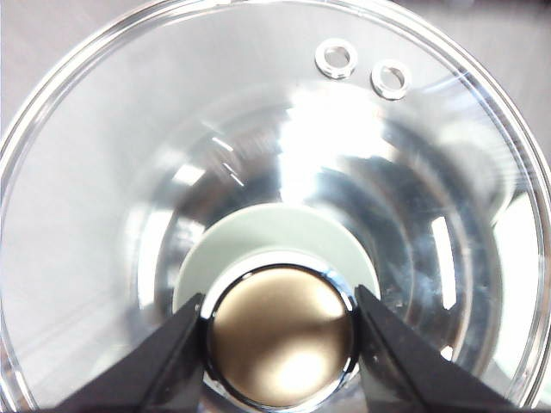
From the look of it, the spot at pixel (x=419, y=93) is 7.9 inches from the camera.
The picture puts the spot at pixel (x=524, y=46) at a depth of 16.2 inches.
The segment joining the spot at pixel (x=524, y=46) and the spot at pixel (x=261, y=232) has a length of 16.8 inches.
The range from the camera to the spot at pixel (x=231, y=222) is 5.0 inches.
Checking the spot at pixel (x=368, y=386) against the spot at pixel (x=261, y=232), the farther from the camera turns out to be the spot at pixel (x=261, y=232).
The depth of the spot at pixel (x=265, y=370) is 3.3 inches.
From the look of it, the spot at pixel (x=306, y=356) is 3.3 inches from the camera.
